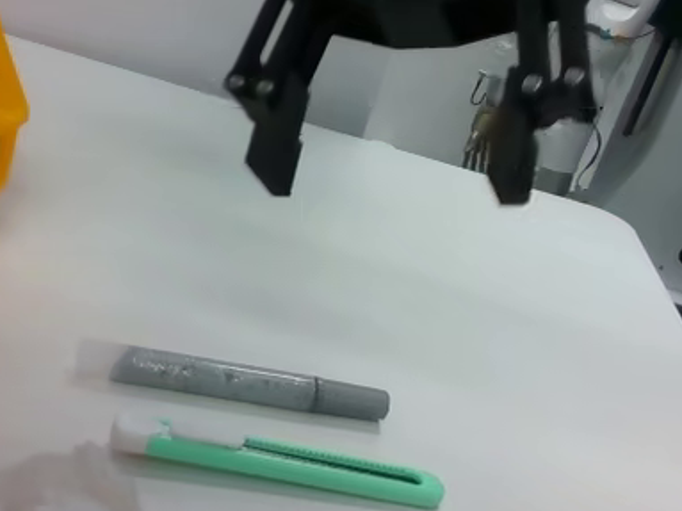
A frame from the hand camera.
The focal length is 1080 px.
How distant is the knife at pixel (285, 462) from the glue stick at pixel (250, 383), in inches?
1.9 in
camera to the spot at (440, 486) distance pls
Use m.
0.422 m
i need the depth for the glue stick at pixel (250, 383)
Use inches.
17.3 in
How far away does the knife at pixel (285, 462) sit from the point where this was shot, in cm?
40.2 cm
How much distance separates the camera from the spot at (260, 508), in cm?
39.0 cm
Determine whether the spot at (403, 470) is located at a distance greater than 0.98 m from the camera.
no
